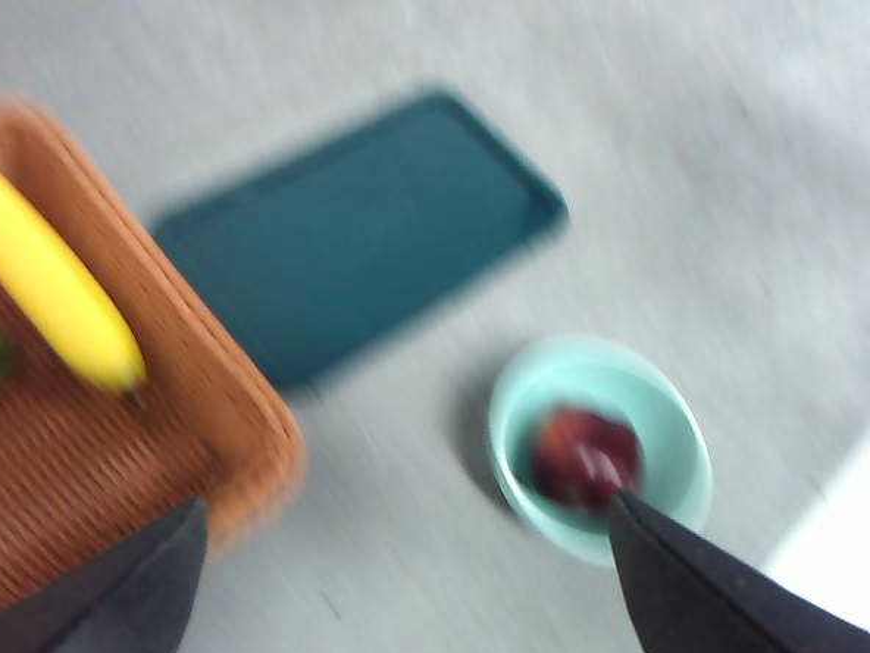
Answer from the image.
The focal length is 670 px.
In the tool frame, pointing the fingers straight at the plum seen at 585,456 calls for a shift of 93 mm to the right and 107 mm down.
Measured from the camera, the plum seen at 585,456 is 360 mm away.
